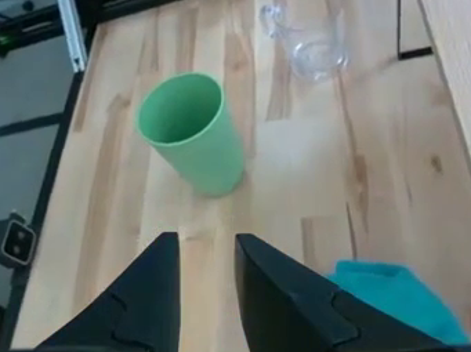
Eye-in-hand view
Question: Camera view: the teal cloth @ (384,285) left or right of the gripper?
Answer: right

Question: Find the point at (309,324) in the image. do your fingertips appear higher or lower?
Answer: higher

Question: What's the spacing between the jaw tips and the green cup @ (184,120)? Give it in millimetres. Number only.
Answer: 371

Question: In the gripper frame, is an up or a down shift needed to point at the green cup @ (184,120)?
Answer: down

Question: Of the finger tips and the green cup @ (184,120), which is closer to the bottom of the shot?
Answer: the finger tips

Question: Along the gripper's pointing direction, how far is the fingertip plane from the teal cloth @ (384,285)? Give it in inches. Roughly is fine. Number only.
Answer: 7

